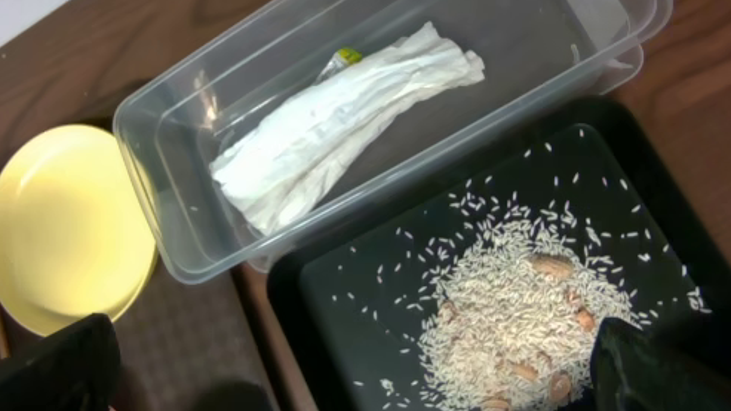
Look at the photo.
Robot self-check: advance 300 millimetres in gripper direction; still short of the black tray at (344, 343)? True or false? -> false
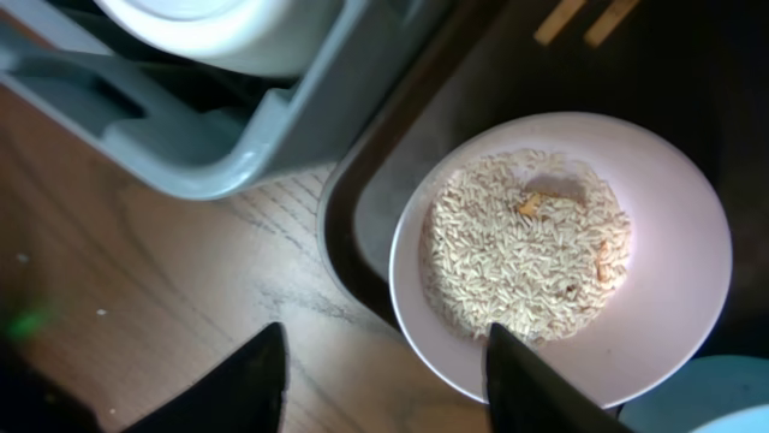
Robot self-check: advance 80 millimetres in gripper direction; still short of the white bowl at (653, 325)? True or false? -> false
